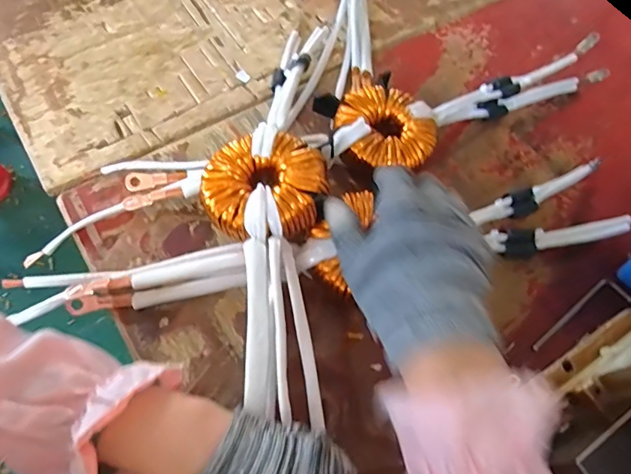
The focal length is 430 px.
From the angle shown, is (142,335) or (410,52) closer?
(142,335)

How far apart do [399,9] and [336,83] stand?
0.184m

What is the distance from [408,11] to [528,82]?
207 mm

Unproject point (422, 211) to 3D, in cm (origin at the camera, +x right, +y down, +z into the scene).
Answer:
(5.9, -1.4, 23.7)

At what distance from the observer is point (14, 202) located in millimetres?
1334

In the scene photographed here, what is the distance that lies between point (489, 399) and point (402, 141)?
0.316 m

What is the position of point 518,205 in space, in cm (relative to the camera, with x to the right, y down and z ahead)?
(20.0, -3.1, 42.4)

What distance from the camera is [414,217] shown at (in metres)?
0.235

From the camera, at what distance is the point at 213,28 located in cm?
57.0

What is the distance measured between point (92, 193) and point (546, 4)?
0.684m

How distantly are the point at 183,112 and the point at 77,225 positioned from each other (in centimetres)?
17.4

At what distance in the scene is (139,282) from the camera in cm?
37.2

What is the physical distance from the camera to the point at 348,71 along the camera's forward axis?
21.02 inches

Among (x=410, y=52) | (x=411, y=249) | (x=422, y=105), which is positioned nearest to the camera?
(x=411, y=249)

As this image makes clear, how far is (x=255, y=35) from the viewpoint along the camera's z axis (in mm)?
567

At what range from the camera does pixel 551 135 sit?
524 millimetres

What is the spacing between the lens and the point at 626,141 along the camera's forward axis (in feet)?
1.789

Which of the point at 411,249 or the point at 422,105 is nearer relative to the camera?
the point at 411,249

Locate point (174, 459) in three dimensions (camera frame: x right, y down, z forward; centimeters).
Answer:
(-7.9, 12.5, 24.1)

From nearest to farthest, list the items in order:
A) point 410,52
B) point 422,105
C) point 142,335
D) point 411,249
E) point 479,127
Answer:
1. point 411,249
2. point 142,335
3. point 422,105
4. point 479,127
5. point 410,52

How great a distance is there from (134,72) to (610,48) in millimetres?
658

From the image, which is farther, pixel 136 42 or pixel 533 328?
pixel 136 42

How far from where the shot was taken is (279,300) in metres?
0.336
